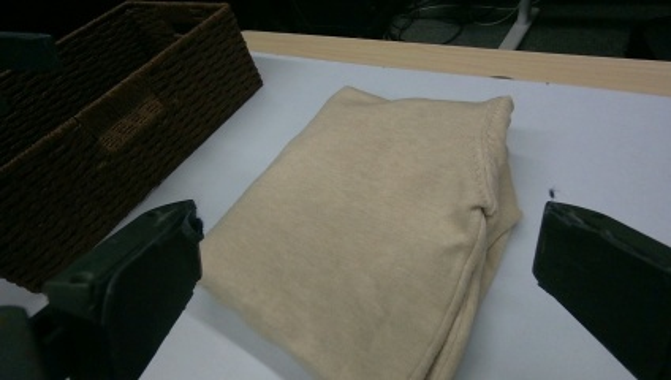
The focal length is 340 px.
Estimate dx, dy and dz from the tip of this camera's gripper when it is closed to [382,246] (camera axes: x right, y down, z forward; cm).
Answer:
(2.8, 3.4, 15.2)

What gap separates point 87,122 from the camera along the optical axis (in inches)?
13.60

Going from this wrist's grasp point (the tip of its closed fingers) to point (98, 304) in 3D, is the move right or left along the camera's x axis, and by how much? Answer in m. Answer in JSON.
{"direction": "left", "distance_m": 0.047}

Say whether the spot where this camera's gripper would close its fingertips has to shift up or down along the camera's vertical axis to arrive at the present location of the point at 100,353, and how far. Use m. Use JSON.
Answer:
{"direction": "down", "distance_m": 0.019}

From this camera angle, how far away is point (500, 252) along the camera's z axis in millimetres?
263

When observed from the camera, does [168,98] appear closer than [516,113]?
No

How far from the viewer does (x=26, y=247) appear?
0.335 m

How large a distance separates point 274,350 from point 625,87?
1.461ft

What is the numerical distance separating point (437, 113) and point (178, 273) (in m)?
0.280

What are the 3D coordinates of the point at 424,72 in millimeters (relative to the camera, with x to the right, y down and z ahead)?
(117, -153, 441)

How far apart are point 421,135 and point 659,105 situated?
0.234m

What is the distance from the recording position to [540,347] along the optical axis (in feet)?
0.742

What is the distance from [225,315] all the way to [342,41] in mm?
477

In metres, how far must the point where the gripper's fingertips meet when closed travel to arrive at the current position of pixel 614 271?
0.065

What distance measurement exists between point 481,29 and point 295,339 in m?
1.793

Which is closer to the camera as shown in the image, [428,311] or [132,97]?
[428,311]

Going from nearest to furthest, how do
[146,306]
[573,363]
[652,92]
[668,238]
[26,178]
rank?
1. [146,306]
2. [573,363]
3. [668,238]
4. [26,178]
5. [652,92]

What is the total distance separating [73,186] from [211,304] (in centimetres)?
19.7

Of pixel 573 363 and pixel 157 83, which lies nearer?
pixel 573 363

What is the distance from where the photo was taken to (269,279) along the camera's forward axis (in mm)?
250

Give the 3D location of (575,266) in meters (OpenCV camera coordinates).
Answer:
(0.054, 0.017, 0.076)

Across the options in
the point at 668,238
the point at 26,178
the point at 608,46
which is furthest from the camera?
the point at 608,46

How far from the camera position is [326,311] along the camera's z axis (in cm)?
23.5

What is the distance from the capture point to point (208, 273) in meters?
0.256

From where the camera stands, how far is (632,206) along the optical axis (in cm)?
26.9

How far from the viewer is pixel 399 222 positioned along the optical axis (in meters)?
0.270

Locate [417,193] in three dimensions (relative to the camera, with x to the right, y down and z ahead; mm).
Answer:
(66, 3, 275)
